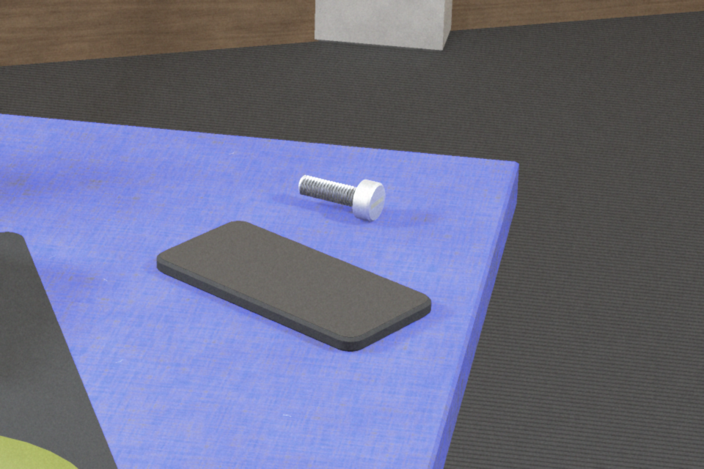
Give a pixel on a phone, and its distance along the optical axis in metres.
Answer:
[295,285], 1.370 metres

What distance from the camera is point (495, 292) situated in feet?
10.978

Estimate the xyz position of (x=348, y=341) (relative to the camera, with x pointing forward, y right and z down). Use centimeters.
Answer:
(131.8, -0.2, 5.5)

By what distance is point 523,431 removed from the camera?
3.017 metres

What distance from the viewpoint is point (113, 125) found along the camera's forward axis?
1.581 meters

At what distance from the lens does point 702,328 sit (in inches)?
128.65

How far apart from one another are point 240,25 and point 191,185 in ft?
8.567

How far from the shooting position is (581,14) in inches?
167.63

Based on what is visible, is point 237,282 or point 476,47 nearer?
point 237,282

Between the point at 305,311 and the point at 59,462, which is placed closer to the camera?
the point at 59,462

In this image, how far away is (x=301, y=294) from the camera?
136.0 cm

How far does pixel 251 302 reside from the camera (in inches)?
53.34

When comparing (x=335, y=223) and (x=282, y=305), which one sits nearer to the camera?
(x=282, y=305)

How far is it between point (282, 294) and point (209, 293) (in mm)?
43

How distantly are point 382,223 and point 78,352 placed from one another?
227 millimetres

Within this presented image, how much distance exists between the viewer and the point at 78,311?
1.355 metres

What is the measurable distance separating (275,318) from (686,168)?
2.437m

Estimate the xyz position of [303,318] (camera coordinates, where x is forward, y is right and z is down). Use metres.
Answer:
(1.336, -0.025, 0.044)
